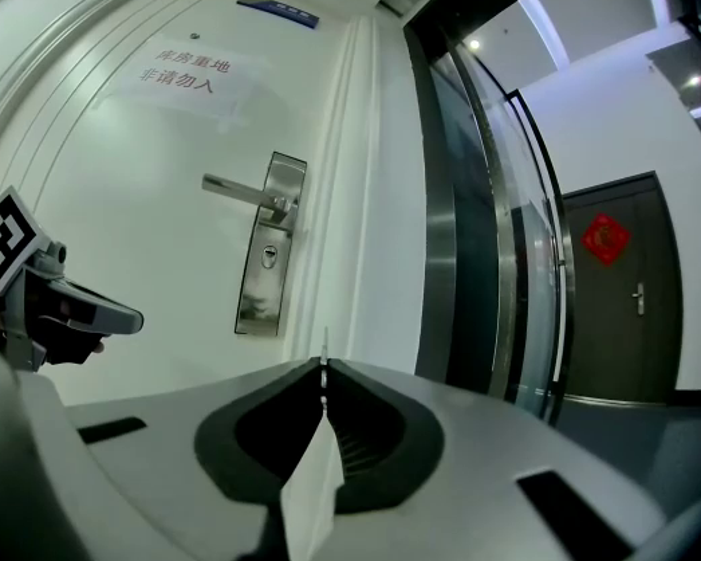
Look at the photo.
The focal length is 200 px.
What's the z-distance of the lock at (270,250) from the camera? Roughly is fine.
31 cm
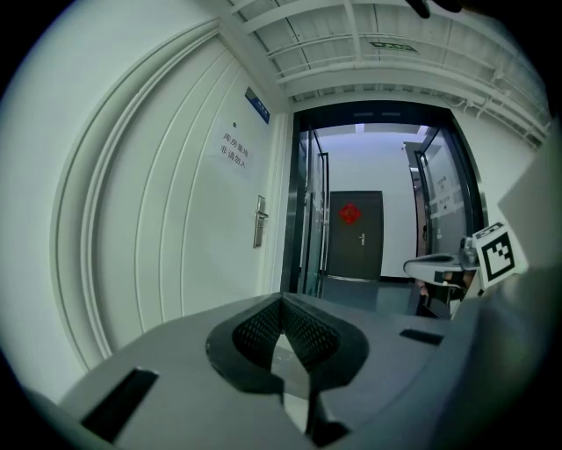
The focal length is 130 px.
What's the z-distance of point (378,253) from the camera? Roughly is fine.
287 cm
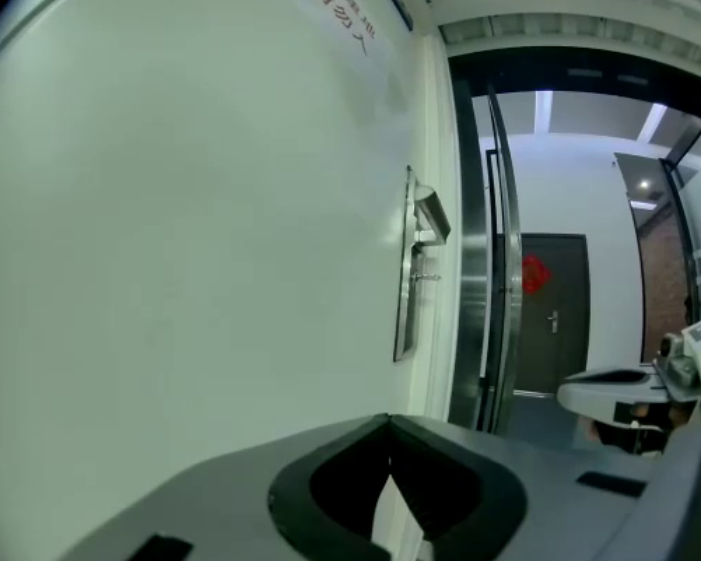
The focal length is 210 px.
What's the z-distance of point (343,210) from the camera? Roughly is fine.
22 cm
